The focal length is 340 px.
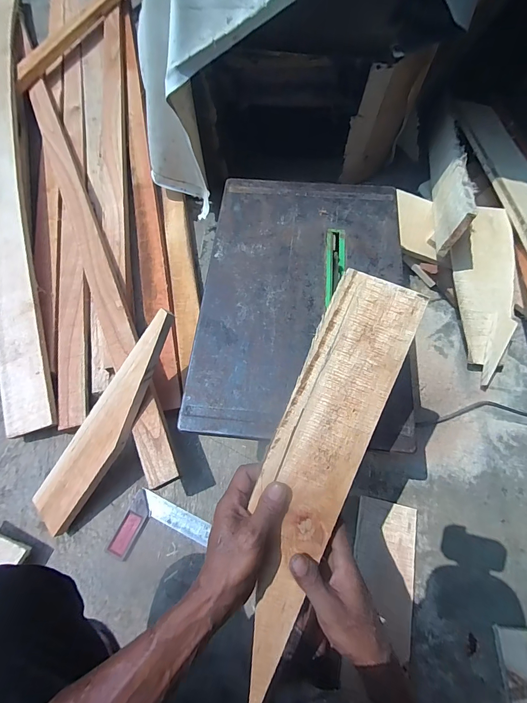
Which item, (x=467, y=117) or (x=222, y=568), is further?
(x=467, y=117)

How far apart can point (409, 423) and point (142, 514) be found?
1.659 feet

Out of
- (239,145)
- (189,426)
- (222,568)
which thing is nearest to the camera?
(222,568)

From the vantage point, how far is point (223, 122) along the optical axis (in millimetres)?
826

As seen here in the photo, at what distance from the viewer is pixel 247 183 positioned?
2.209 ft

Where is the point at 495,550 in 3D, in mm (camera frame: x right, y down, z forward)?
(418, 358, 613)

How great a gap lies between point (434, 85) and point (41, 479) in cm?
136.9

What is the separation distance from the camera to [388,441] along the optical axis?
46.3cm

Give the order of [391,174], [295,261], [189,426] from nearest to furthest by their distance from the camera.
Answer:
[189,426]
[295,261]
[391,174]

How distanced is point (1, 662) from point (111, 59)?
1.609 m

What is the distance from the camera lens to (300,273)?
58.4 centimetres

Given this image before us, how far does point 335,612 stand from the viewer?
0.342 m

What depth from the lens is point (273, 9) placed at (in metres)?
0.548

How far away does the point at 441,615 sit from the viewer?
574mm

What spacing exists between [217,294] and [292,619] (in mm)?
451

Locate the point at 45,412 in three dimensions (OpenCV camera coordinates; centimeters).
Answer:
(-43.3, 12.0, 67.7)

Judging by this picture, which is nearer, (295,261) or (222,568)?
(222,568)

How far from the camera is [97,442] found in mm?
610

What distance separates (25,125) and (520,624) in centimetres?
172.8

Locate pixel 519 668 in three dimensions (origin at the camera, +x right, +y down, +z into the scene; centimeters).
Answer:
(39.7, 49.1, 52.9)

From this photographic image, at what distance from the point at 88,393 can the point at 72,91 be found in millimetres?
1111

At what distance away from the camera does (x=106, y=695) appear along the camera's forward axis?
282 mm

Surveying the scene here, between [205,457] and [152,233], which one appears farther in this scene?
[152,233]
